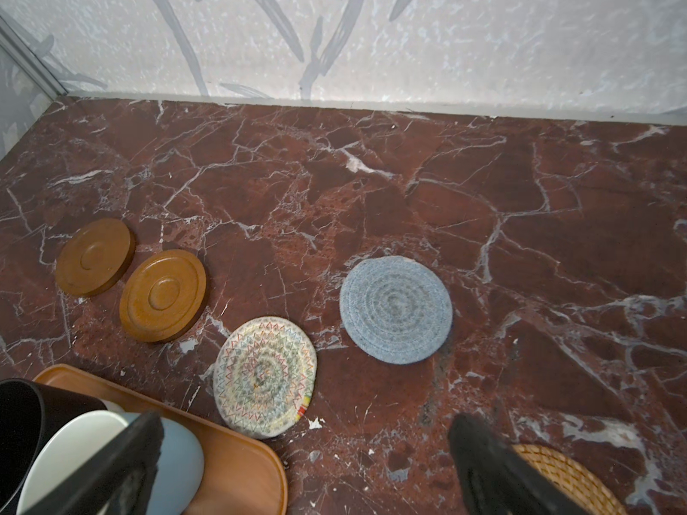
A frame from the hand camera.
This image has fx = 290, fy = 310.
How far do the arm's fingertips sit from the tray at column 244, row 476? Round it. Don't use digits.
Twenty-one centimetres
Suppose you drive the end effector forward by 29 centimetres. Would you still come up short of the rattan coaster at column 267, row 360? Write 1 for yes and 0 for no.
0
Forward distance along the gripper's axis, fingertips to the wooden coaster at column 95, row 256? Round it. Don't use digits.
Thirty centimetres
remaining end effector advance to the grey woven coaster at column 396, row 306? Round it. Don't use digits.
Eighteen centimetres
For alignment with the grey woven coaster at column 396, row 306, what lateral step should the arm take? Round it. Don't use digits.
Right ten centimetres
